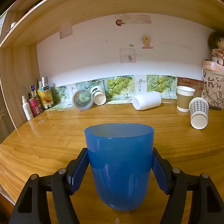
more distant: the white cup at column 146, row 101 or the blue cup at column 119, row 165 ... The white cup.
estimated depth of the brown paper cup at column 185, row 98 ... 29.3 centimetres.
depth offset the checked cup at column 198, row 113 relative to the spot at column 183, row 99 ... -9.7 centimetres.
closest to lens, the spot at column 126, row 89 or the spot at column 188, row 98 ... The spot at column 188, row 98.
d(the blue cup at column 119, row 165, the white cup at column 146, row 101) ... 29.6 centimetres.
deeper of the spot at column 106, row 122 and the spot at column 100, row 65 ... The spot at column 100, row 65.
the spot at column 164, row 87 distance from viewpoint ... 46.4 centimetres.
